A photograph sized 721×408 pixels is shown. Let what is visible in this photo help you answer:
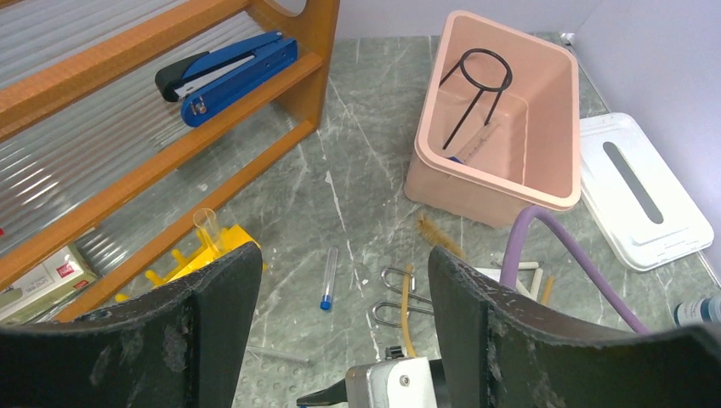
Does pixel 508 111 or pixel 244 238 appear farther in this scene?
pixel 508 111

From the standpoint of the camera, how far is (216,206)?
0.482 m

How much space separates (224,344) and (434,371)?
202 millimetres

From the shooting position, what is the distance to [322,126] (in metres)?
0.594

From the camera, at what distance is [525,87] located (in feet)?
2.067

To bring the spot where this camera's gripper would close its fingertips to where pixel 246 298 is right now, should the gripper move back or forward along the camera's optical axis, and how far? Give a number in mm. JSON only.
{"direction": "back", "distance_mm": 23}

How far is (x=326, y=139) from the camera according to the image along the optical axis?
1.916 feet

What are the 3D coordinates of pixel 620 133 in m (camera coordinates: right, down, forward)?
(0.500, -0.139, 0.697)

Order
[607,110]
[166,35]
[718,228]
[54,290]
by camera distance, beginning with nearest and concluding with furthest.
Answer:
[166,35]
[54,290]
[718,228]
[607,110]

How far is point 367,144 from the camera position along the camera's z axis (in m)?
0.596

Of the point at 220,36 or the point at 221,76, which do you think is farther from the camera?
the point at 220,36

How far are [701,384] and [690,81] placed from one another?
34.01 inches

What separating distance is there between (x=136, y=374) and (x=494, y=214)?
1.675 ft

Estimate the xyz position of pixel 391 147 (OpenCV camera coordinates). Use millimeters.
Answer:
(52, -96, 602)

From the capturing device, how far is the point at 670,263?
611 millimetres

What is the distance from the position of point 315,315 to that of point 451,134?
35.0cm

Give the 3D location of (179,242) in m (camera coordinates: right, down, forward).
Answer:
(-0.233, 0.047, 0.473)

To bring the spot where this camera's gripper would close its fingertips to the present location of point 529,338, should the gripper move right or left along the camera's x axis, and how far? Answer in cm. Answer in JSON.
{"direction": "right", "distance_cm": 3.4}

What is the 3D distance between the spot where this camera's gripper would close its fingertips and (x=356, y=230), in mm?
380

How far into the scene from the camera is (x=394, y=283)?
506 millimetres

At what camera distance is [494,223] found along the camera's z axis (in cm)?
54.6

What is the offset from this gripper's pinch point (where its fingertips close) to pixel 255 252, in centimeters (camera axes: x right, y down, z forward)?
(-3.3, 0.0, -1.1)

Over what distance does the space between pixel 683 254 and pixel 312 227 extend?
61.9 centimetres

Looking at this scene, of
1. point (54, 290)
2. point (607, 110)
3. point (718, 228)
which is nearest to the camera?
point (54, 290)

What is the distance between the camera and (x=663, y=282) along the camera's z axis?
23.29 inches

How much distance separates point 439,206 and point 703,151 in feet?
1.686
